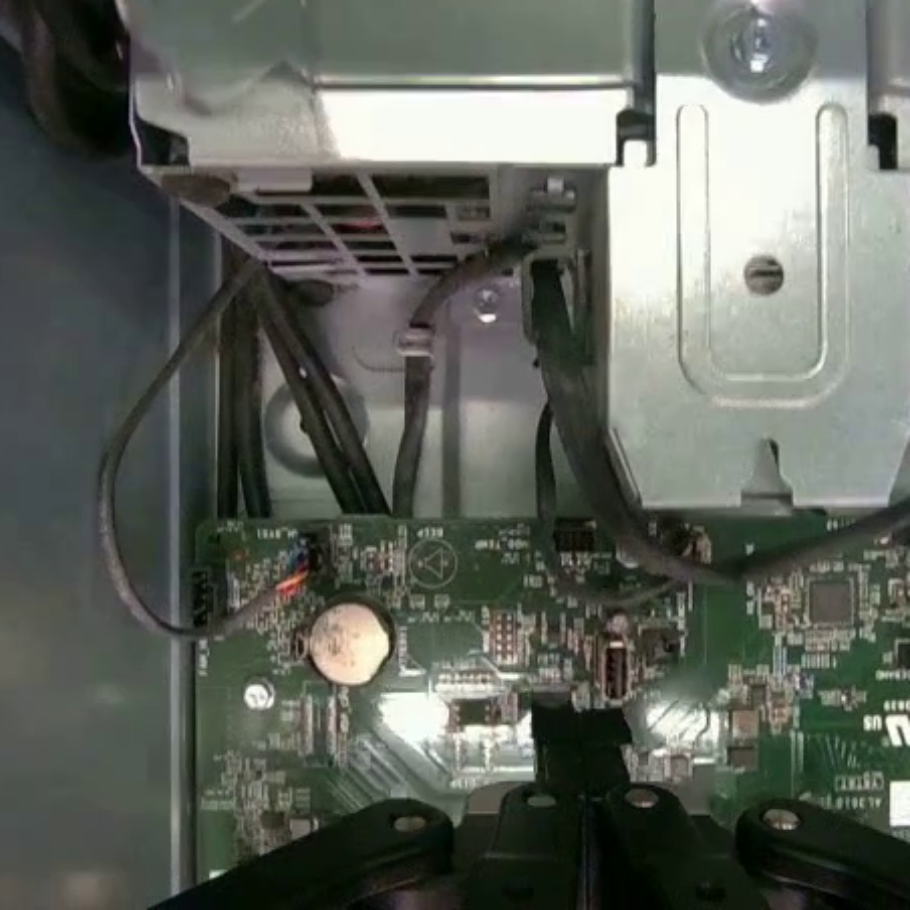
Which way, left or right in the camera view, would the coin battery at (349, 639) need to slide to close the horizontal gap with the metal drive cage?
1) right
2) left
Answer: 1) right
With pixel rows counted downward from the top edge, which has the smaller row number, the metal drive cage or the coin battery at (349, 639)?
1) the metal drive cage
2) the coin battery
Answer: 1) the metal drive cage
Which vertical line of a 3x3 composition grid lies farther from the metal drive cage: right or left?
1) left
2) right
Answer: 1) left
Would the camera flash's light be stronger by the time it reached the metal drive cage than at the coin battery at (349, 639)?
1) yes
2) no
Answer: 1) yes
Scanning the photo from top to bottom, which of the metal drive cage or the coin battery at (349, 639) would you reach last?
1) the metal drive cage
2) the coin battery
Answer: 2) the coin battery
